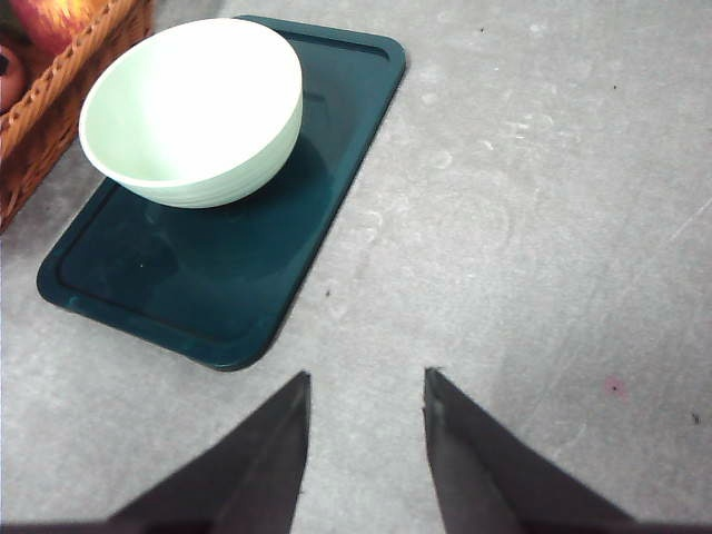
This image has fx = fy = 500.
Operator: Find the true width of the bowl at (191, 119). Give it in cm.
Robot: 12.9
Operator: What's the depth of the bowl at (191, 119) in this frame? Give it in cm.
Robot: 34.5
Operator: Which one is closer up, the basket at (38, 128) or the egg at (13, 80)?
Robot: basket
